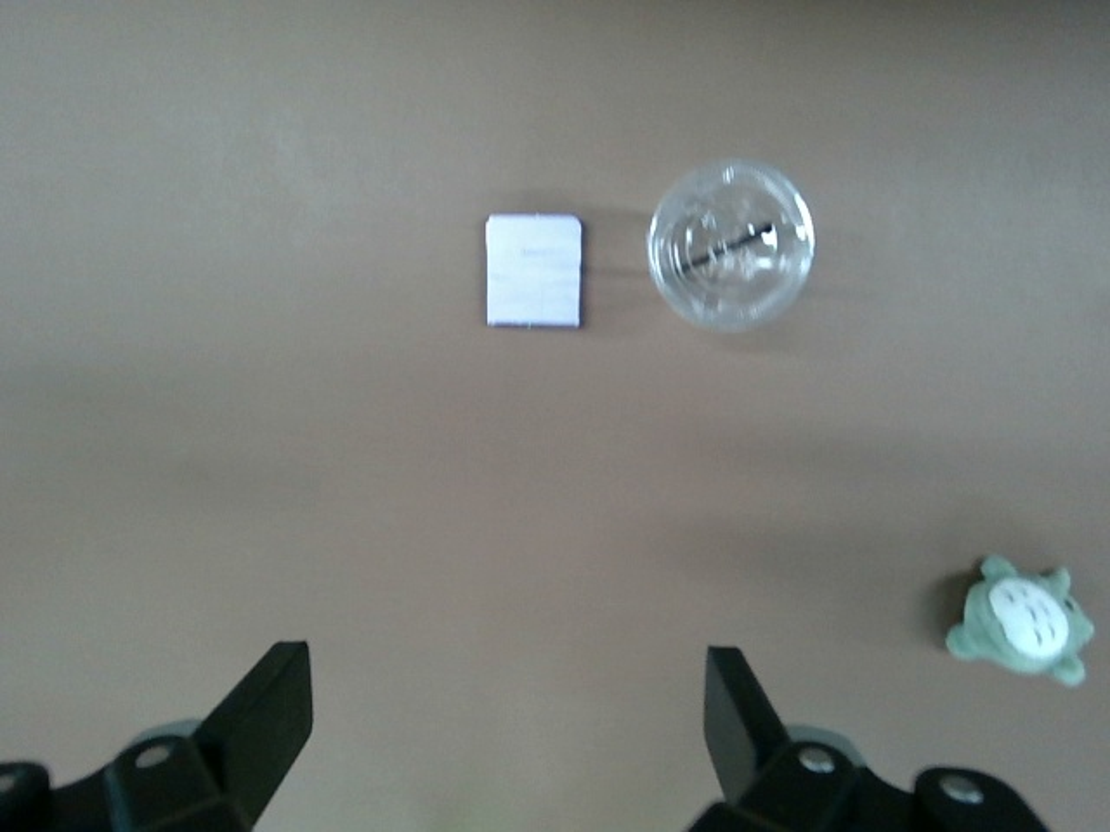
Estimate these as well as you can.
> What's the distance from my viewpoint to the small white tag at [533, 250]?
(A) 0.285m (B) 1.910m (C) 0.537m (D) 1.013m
C
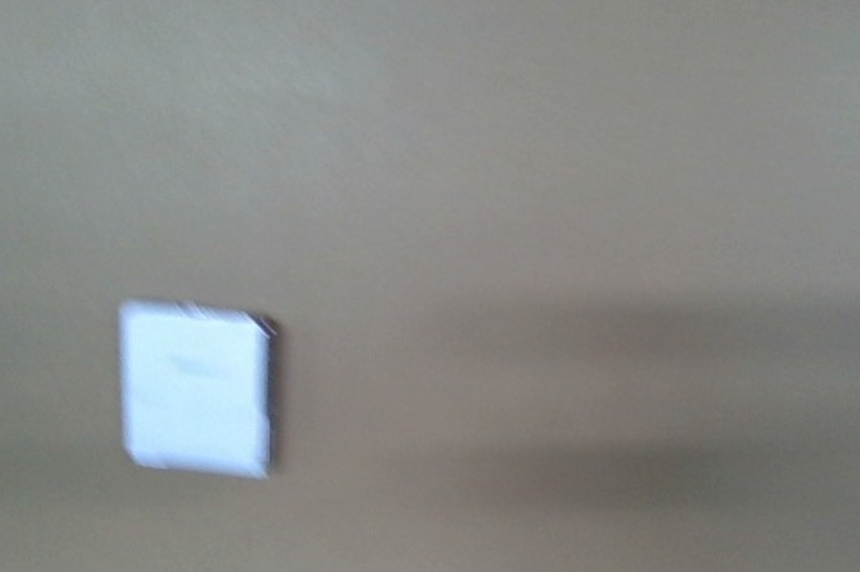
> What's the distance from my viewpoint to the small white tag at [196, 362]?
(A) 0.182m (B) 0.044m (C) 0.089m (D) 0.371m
D
